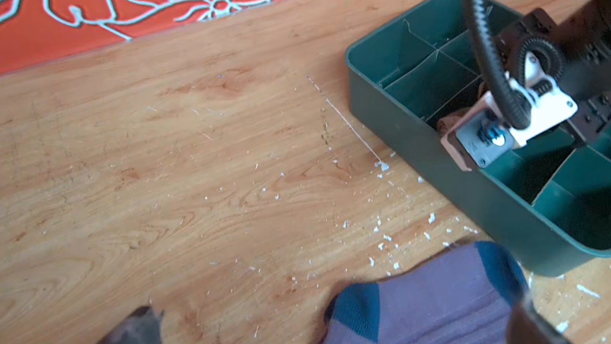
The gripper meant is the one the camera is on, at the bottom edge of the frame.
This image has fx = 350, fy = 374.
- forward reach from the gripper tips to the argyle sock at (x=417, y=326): 13.5 centimeters
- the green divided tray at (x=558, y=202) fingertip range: 38.7 centimeters
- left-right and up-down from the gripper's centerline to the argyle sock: 8.2 centimeters right and 19.5 centimeters down
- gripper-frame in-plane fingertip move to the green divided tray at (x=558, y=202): 25.9 centimeters right and 15.5 centimeters down
